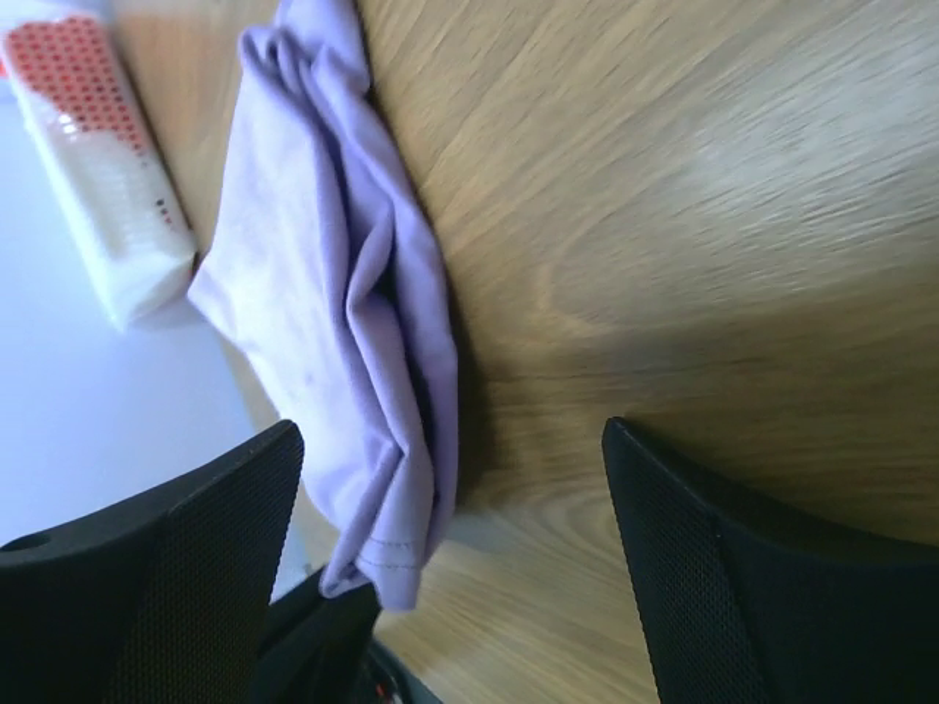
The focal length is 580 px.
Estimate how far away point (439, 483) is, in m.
0.195
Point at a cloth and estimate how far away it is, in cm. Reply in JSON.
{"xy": [367, 358], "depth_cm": 18.1}
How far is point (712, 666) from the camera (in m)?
0.084
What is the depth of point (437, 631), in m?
0.358
